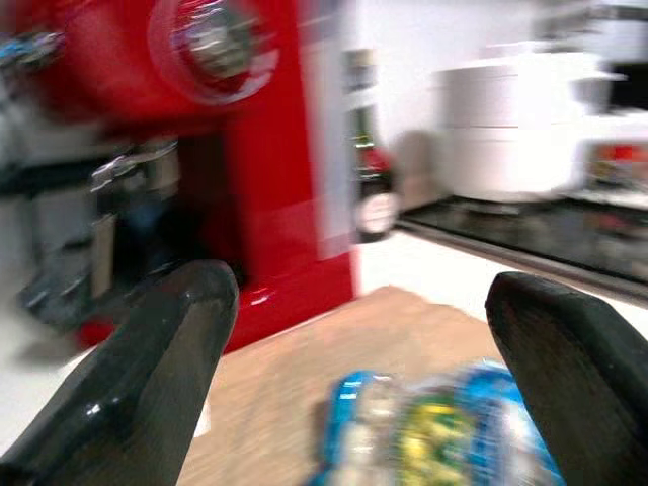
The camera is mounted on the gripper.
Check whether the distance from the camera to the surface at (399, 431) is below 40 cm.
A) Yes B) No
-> A
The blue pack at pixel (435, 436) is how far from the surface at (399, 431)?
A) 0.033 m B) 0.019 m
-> B
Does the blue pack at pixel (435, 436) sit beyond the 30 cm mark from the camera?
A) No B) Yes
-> A
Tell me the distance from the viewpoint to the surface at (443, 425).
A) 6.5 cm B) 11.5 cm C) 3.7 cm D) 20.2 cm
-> D
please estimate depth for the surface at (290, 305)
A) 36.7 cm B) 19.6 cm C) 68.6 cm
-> A
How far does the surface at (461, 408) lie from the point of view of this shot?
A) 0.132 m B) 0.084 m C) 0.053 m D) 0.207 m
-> D
